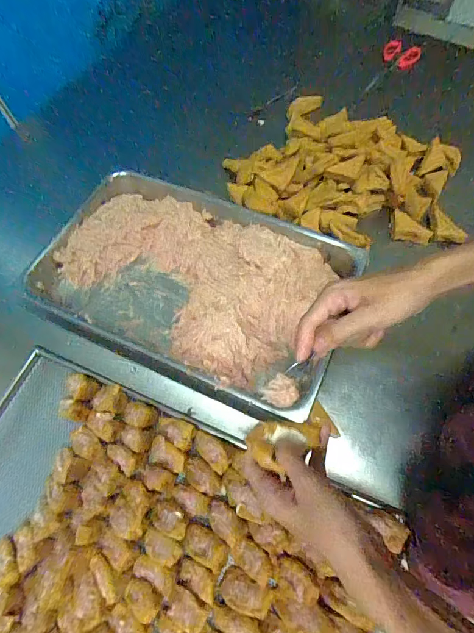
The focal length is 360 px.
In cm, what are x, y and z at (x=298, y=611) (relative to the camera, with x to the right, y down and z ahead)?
(7.4, 35.8, 43.7)

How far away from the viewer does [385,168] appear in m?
0.702

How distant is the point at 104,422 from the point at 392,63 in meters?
0.955

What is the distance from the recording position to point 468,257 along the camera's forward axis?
1.157 ft

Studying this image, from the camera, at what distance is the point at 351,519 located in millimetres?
307

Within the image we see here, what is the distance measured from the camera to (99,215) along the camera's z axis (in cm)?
71.1

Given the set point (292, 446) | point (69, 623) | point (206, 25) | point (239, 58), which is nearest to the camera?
point (292, 446)

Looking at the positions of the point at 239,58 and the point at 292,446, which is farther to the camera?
the point at 239,58

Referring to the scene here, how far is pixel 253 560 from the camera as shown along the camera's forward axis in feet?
1.526

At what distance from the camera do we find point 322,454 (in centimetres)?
36.5

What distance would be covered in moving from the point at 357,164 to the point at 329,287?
44.0cm

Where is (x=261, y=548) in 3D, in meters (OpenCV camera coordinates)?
(0.031, 0.302, 0.469)

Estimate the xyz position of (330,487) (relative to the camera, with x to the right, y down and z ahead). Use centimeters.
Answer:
(8.6, 15.8, 33.2)

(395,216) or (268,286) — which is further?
(395,216)

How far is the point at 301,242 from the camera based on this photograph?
66.2cm

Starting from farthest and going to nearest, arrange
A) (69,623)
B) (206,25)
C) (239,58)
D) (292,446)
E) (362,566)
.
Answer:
1. (239,58)
2. (206,25)
3. (69,623)
4. (292,446)
5. (362,566)

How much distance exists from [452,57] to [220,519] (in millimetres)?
1053

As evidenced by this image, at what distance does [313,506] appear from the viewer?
0.316 meters

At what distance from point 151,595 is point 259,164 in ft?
2.455

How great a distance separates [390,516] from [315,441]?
0.205 metres

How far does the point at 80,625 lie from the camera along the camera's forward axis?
44.1cm

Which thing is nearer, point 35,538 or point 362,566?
point 362,566

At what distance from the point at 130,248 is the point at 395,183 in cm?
53.4
